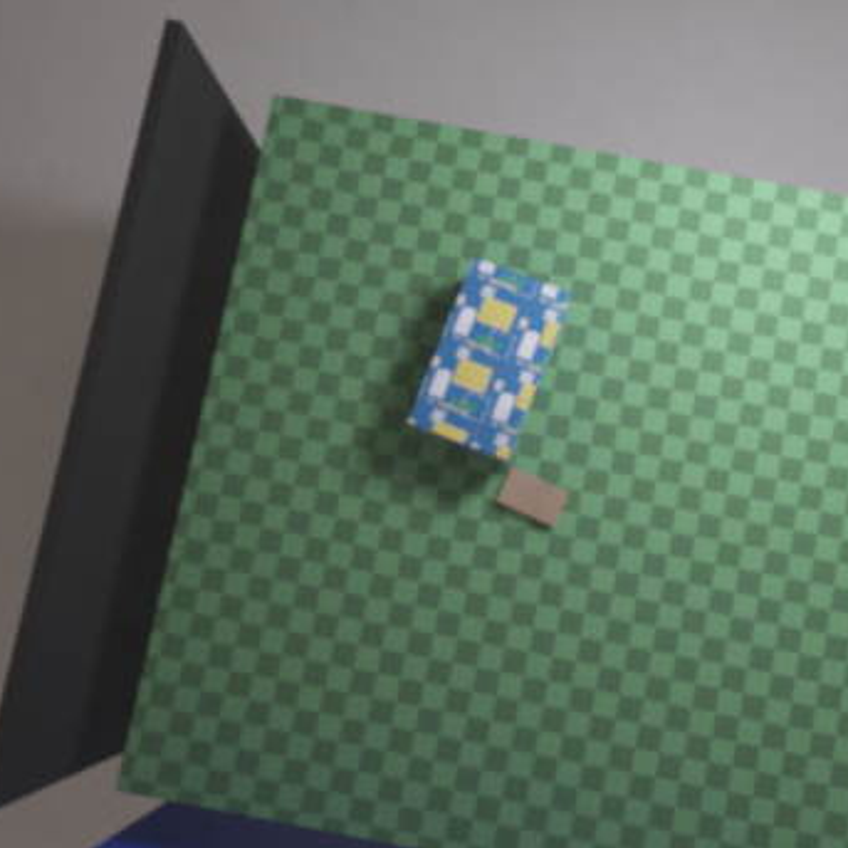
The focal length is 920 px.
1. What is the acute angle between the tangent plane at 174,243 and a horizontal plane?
90 degrees
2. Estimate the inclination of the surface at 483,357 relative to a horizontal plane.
0 degrees
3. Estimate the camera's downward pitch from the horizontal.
79 degrees
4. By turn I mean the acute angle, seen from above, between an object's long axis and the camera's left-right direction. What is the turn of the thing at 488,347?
68 degrees
